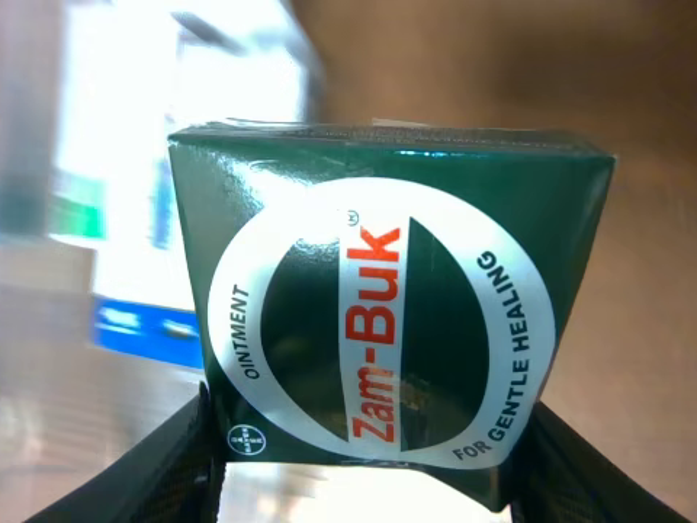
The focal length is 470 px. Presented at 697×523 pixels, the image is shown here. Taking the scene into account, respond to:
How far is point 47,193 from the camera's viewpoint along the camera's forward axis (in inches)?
13.48

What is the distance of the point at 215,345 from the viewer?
7.8 centimetres

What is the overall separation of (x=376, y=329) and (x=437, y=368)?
0.012 metres

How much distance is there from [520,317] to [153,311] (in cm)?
24.2

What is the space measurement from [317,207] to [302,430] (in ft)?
0.135

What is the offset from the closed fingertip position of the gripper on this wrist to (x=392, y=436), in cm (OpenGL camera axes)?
(0.4, 0.4, 1.4)

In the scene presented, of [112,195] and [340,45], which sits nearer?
[112,195]

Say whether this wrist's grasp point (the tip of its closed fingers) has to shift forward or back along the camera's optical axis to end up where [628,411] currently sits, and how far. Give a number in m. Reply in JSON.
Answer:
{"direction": "forward", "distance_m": 0.139}

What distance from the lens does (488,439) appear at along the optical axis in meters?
0.078

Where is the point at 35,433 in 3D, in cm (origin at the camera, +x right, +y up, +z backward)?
(-21.7, -12.0, -33.4)

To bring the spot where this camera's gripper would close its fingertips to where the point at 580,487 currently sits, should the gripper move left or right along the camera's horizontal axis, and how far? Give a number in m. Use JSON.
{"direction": "right", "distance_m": 0.026}

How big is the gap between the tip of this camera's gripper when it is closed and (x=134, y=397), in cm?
26.8

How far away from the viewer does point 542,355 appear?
70mm

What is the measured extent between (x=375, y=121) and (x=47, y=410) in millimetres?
296

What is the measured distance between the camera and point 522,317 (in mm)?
67

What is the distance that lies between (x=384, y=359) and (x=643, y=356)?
0.716ft

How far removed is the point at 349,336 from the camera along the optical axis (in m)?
0.073

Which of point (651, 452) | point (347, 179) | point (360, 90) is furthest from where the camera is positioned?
point (360, 90)

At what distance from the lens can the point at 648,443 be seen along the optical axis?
0.757ft

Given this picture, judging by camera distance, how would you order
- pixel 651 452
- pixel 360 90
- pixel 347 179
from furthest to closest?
pixel 360 90, pixel 651 452, pixel 347 179

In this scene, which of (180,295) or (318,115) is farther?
(318,115)

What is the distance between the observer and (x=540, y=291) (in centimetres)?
6.5

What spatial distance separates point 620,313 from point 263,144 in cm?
23.4

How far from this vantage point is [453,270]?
0.066 metres

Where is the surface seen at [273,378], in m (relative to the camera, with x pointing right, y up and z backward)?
(-0.012, -0.019, -0.079)

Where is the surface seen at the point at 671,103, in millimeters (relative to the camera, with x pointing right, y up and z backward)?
(168, 82, -235)

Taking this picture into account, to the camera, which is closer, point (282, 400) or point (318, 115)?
point (282, 400)
